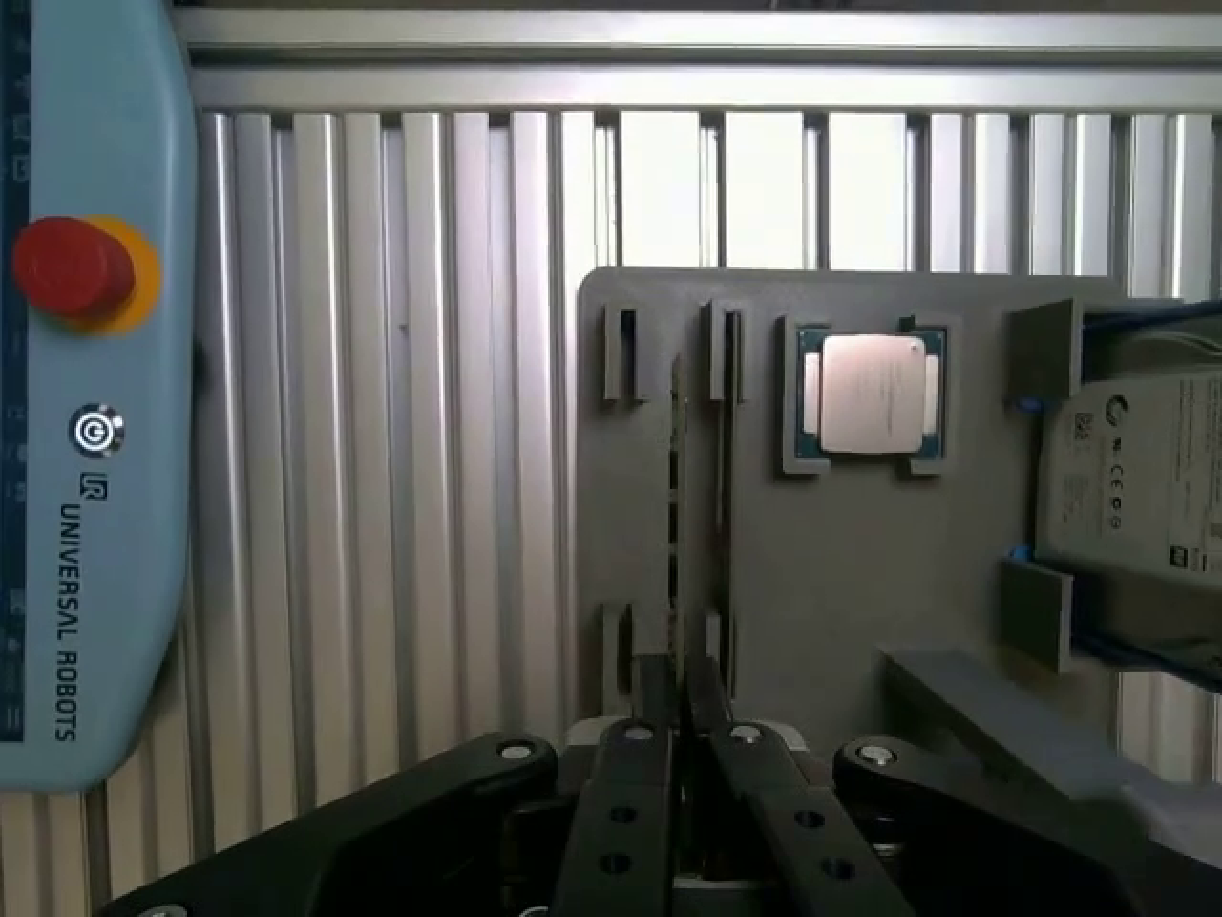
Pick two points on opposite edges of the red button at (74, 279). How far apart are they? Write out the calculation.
Actual size ≈ 2.9 cm
Edge pixels: (74, 218), (74, 318)
Size in the image = 318 − 218 = 100 px
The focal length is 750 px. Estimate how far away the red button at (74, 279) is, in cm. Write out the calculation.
Distance from the camera = focal length × actual size ÷ size in the image = 750 × 2.9 ÷ 100 = 21.8 cm
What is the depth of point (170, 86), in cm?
23.7
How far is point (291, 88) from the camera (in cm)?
27.9
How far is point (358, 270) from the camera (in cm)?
28.2
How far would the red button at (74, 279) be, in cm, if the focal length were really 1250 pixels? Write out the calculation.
Distance from the camera = focal length × actual size ÷ size in the image = 1250 × 2.9 ÷ 100 = 36.2 cm
